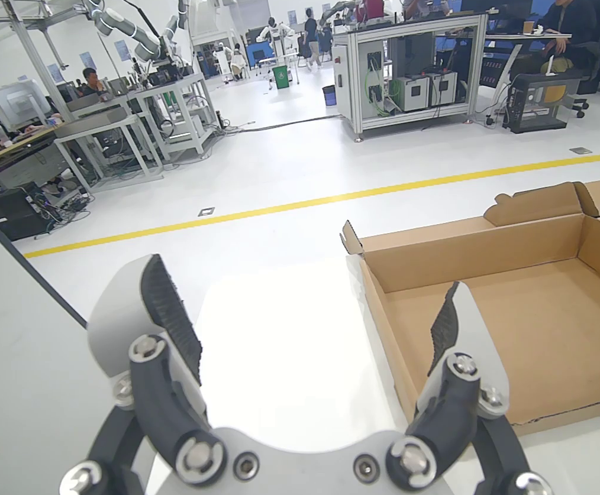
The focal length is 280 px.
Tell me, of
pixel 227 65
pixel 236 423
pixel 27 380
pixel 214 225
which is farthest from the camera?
pixel 227 65

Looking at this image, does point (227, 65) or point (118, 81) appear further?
point (227, 65)

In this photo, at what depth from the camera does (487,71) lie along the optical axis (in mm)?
2764

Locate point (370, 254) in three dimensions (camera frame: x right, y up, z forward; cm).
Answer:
(9.7, -0.9, 38.6)

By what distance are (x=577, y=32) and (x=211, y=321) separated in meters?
3.86

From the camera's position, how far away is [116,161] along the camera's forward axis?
3866mm

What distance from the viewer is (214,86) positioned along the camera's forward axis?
22.199ft

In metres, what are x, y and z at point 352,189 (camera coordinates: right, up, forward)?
(0.405, 0.440, 2.189)

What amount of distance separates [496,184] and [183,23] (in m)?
4.46

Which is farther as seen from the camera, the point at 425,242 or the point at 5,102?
the point at 5,102

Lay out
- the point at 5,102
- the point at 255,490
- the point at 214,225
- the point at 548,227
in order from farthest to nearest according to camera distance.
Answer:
the point at 5,102 > the point at 214,225 > the point at 548,227 > the point at 255,490

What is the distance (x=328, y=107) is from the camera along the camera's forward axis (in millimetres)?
4373

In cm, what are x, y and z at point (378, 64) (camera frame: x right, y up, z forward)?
(75.0, 175.0, 276.7)

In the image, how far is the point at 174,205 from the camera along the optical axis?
8.463 ft

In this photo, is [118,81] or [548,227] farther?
[118,81]

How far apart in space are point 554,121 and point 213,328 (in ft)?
11.35

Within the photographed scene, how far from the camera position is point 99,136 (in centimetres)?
381.7

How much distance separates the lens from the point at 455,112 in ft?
9.51

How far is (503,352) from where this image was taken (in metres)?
0.29

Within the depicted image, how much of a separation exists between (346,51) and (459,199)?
1841 mm

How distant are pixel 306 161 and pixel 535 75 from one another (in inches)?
83.41

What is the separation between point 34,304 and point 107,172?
410.2 cm

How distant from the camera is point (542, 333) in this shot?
299 millimetres
